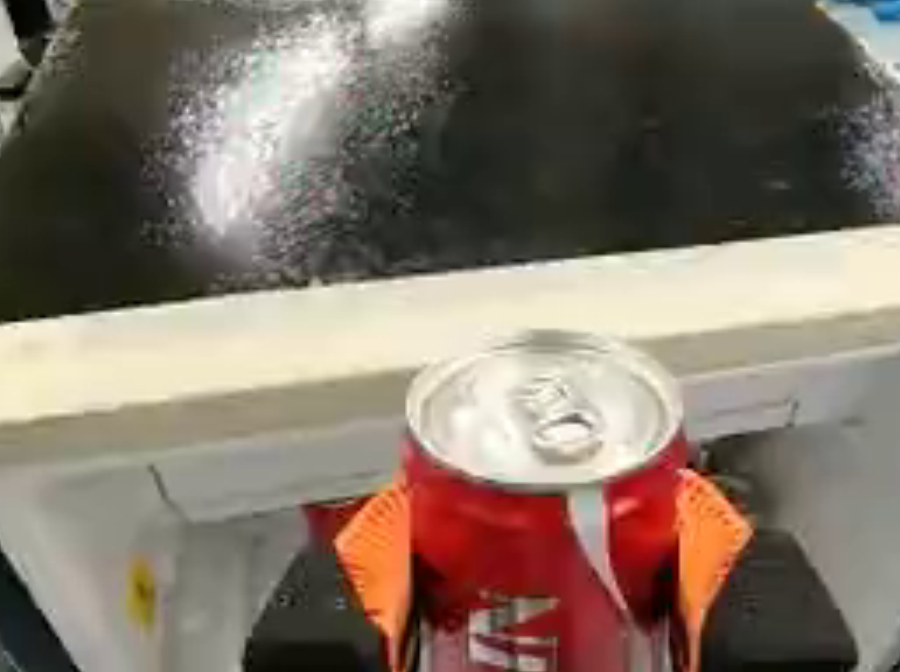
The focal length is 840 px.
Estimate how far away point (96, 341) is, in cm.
27.3
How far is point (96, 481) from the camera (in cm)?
29.8
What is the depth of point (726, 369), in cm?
30.1
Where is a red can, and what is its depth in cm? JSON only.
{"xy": [555, 670], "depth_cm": 17.0}
